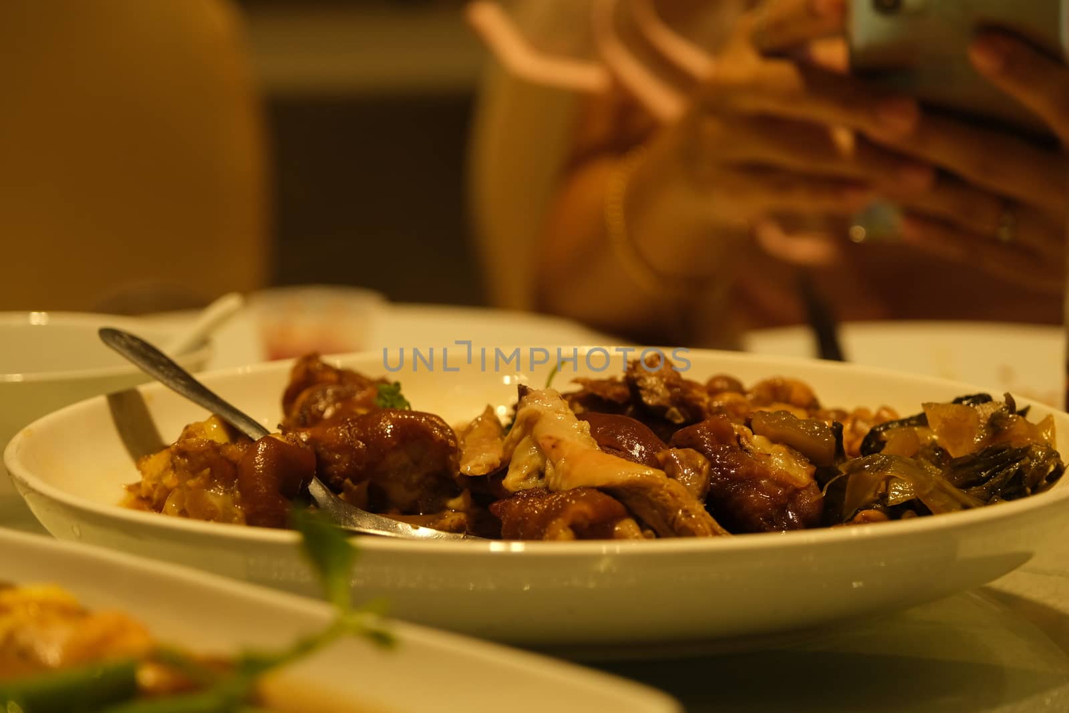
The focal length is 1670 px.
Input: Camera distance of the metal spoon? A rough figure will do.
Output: 59 centimeters
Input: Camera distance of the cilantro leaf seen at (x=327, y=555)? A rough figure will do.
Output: 44 centimeters
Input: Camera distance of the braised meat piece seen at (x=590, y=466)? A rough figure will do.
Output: 52 centimeters
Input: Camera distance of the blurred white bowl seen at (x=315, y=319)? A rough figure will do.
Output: 91 centimeters
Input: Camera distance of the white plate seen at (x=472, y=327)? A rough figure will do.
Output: 93 centimeters
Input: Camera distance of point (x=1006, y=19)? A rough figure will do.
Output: 74 centimeters
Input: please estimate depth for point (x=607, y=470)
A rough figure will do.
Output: 52 centimeters
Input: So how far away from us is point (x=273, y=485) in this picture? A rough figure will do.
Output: 53 centimeters
